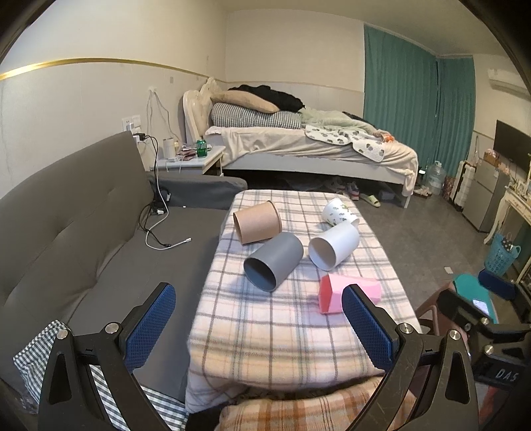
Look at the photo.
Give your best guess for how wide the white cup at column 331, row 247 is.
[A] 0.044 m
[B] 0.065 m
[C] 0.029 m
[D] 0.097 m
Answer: B
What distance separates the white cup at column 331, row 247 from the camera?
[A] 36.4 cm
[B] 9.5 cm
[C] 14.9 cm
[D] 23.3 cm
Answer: A
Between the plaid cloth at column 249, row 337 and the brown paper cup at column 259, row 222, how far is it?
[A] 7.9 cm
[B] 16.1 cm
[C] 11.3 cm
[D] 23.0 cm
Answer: D
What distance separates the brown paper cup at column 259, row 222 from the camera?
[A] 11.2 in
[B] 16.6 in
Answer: B
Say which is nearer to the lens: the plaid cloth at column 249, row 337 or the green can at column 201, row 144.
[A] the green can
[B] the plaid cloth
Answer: B
